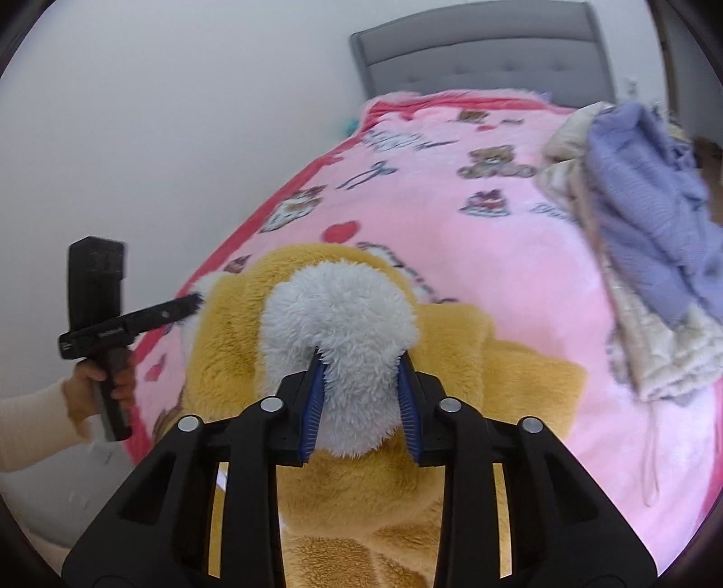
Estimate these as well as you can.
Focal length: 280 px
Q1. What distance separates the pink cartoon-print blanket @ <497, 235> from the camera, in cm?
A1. 42.1 centimeters

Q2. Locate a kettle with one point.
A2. Kettle not visible

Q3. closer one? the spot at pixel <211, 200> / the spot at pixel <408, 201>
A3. The spot at pixel <408, 201>

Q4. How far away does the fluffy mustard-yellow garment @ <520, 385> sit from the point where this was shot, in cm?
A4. 20.4 centimeters

